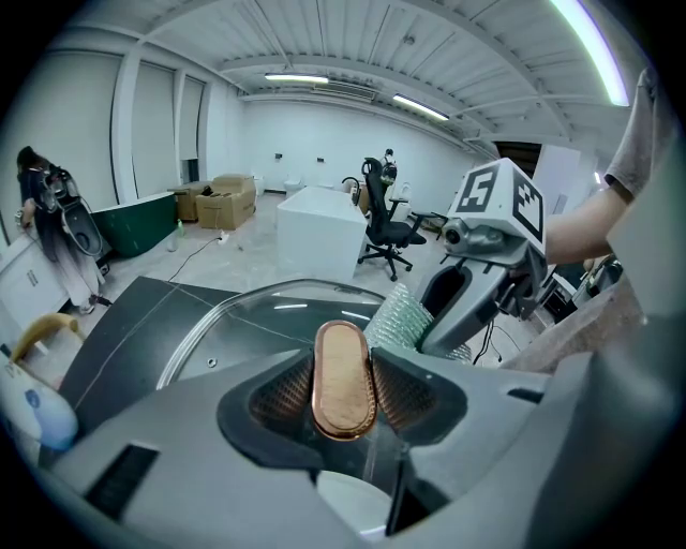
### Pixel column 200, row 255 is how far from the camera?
about 1.40 metres

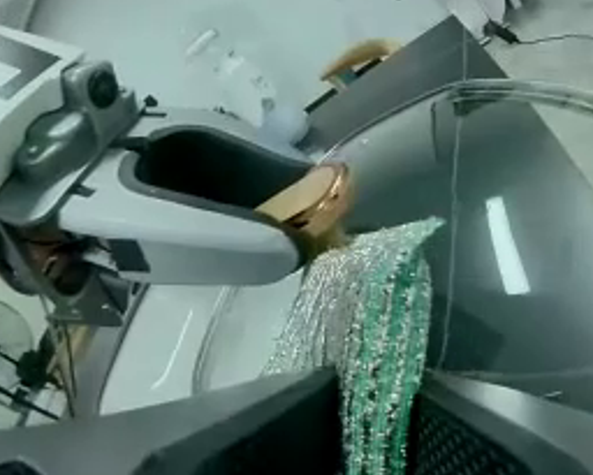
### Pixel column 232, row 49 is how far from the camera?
about 2.75 metres

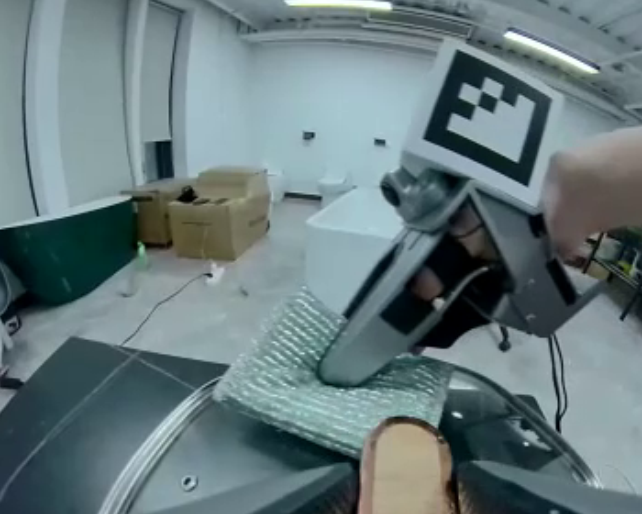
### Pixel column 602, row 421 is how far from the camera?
about 0.76 metres

